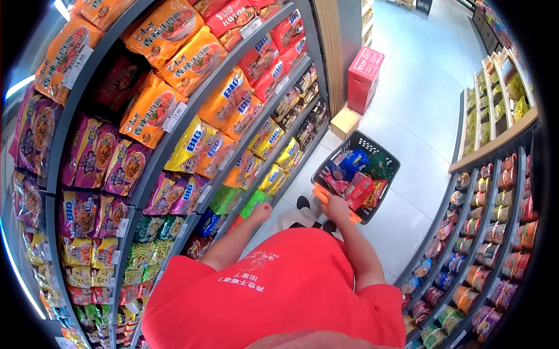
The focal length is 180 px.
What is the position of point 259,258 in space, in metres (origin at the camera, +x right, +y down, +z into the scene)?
(-0.021, 0.174, 0.333)

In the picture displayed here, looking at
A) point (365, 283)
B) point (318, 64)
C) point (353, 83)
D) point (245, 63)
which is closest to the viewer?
point (365, 283)

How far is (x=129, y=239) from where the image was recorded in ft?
1.725

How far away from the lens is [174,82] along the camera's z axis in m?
0.417

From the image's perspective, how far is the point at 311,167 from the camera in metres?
1.480

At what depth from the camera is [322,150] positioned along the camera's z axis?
58.47 inches

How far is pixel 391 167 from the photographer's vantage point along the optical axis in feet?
3.085

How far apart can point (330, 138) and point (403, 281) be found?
1370 mm

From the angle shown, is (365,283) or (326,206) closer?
(365,283)

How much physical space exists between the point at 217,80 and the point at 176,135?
0.710ft

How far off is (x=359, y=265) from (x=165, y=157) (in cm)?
66.4

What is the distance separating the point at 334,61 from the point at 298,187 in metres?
1.022

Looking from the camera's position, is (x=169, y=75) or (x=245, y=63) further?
(x=245, y=63)

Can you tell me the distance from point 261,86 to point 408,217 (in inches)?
56.25

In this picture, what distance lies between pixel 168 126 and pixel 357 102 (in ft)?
4.608

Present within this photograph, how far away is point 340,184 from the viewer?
1.002 metres

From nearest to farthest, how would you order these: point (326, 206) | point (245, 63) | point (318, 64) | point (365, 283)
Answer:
point (365, 283), point (245, 63), point (326, 206), point (318, 64)

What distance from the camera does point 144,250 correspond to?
2.095 ft

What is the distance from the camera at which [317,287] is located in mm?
257

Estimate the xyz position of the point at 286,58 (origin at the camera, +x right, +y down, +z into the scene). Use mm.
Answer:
(74, -518, 695)

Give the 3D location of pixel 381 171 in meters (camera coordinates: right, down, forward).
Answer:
(0.662, -0.009, 0.916)

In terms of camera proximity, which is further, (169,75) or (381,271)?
(169,75)

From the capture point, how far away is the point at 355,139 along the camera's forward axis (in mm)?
1045
